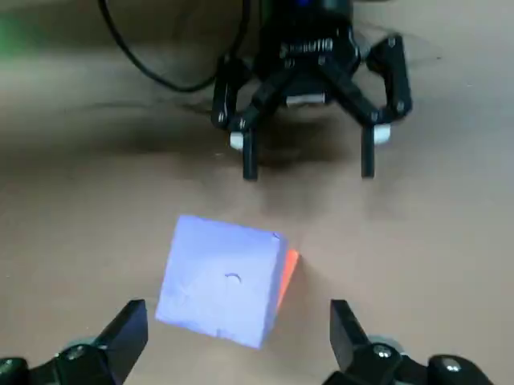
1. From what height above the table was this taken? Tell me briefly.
It's 293 mm up.
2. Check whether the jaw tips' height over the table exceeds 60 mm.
yes
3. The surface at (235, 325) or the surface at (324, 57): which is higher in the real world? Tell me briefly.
The surface at (235, 325) is higher.
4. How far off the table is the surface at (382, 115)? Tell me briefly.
Its height is 76 mm.
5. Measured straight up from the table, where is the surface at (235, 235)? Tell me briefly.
Its height is 108 mm.
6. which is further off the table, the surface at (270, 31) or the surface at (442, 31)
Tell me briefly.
It's the surface at (270, 31).
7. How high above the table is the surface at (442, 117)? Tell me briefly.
It's 0 mm up.
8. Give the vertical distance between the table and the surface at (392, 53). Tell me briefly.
Its height is 76 mm.
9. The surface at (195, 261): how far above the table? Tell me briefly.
Its height is 109 mm.
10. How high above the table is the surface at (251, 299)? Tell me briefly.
It's 110 mm up.
